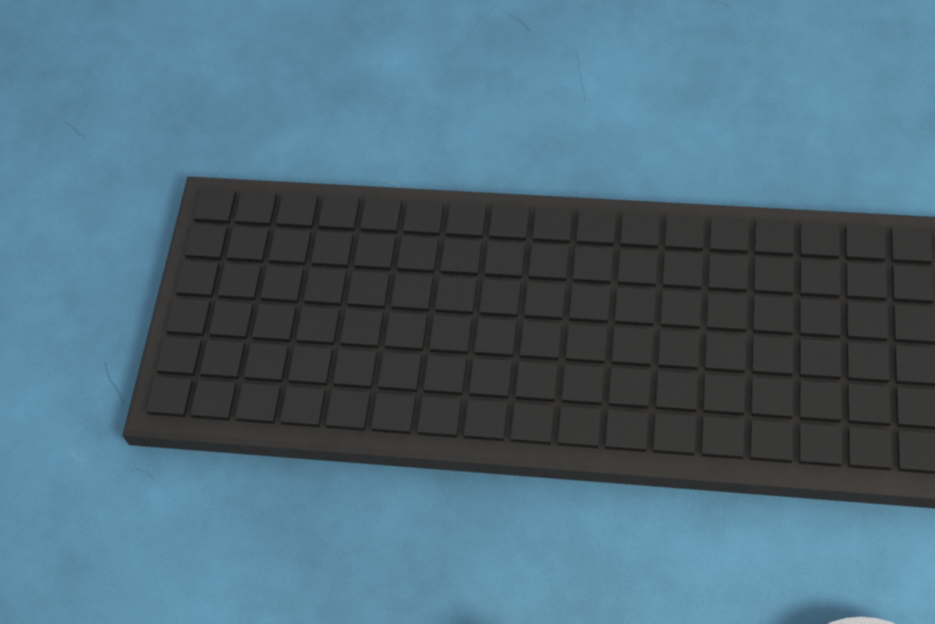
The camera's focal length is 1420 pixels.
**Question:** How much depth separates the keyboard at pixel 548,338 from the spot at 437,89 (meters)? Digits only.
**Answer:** 0.089

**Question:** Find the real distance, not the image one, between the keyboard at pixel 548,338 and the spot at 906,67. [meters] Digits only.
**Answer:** 0.226

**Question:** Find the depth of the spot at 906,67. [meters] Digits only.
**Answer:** 0.663

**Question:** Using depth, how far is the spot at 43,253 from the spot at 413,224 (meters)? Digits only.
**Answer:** 0.173

